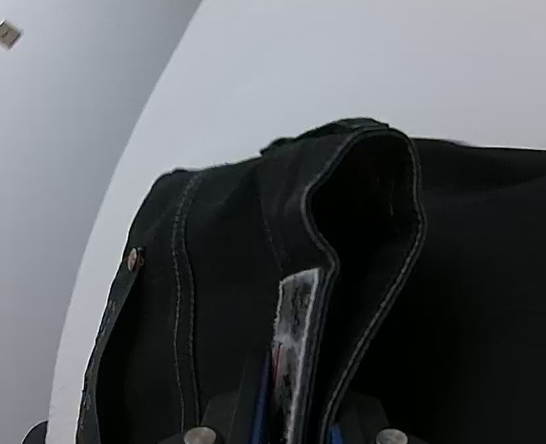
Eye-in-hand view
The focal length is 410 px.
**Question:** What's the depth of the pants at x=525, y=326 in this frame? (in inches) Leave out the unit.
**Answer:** 5.0

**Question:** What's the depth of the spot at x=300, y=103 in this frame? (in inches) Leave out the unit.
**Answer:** 11.9

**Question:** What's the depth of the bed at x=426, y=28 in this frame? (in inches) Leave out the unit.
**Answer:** 10.0

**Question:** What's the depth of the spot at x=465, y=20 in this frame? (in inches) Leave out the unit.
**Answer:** 9.2

